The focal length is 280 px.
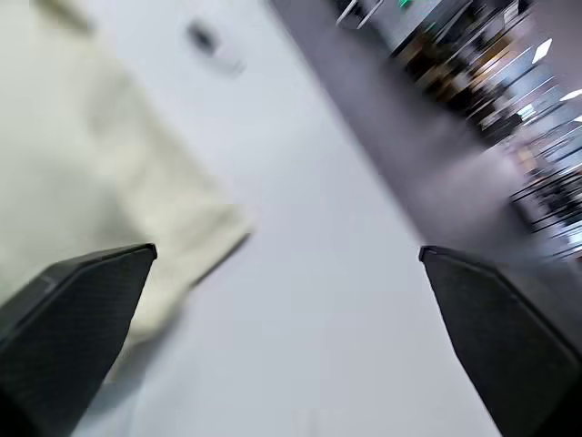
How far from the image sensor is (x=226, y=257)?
0.550 feet

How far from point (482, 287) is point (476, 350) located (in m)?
0.017

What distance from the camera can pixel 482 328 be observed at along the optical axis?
0.226 ft

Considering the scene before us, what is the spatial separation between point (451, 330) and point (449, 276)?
0.016 meters

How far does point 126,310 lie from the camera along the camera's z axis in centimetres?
8.5

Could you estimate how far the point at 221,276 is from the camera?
0.160m

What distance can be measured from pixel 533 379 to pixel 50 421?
0.322ft

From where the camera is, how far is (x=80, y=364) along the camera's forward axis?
0.065 m

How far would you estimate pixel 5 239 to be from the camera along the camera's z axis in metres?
0.106

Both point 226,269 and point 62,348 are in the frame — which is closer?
point 62,348

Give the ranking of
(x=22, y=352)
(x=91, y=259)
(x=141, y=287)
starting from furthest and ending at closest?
1. (x=141, y=287)
2. (x=91, y=259)
3. (x=22, y=352)

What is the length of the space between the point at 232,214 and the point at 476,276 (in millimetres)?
144

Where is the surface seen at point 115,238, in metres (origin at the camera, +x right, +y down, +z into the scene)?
(-0.082, 0.002, 0.129)

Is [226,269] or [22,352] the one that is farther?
[226,269]

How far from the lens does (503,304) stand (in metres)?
0.062

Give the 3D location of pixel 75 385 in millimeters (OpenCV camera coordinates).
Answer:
(-50, 35, 63)

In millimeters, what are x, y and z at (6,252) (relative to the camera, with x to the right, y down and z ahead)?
(-110, 7, 105)

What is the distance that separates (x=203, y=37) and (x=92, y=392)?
0.298 meters

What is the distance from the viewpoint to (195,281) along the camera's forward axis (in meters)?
0.148

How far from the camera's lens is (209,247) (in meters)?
0.162

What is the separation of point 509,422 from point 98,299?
0.101m

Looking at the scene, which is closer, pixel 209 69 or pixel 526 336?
pixel 526 336

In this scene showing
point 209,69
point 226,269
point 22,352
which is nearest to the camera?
point 22,352
